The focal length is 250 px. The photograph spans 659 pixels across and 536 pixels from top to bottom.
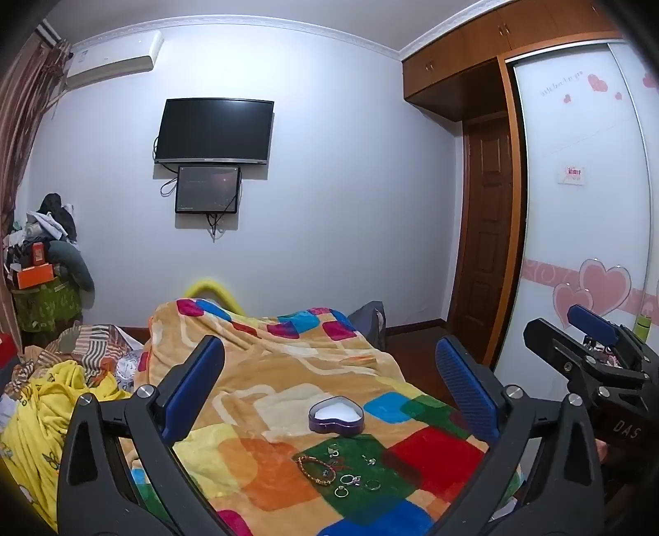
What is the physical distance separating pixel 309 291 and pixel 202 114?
139.6cm

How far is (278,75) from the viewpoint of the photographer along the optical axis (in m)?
1.38

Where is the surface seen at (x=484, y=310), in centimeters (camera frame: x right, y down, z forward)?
(129.7, 37.1, 182.1)

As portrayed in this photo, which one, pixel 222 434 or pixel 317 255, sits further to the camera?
pixel 317 255

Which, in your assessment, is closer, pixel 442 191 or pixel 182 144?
pixel 182 144

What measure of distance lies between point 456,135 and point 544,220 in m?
1.56

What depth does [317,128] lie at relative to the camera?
5.120 feet

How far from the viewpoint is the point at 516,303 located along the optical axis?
102.7 centimetres

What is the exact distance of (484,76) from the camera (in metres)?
1.06

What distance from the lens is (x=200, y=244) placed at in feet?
4.71

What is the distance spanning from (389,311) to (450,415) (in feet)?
5.43

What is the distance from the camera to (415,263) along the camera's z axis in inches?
81.62

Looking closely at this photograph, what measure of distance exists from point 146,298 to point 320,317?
3.992 ft

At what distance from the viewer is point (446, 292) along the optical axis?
2.27m

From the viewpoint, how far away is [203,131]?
4.065ft

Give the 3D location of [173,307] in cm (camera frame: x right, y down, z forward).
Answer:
(-53.9, 14.2, 74.6)

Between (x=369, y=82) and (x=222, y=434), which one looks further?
(x=369, y=82)
